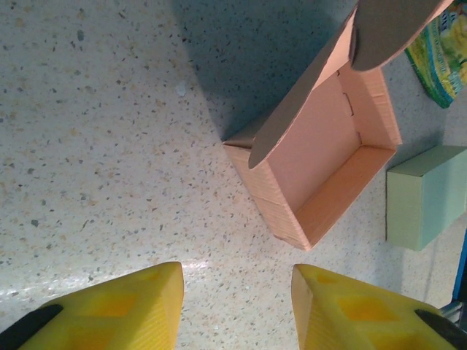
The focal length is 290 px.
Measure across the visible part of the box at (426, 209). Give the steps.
Physical span ~ 13.0 cm
Edges: (426, 151), (426, 244)
Span in the image = 244 - 151 = 93 px
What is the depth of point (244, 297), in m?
0.251
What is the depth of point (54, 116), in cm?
15.2
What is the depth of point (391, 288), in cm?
41.6
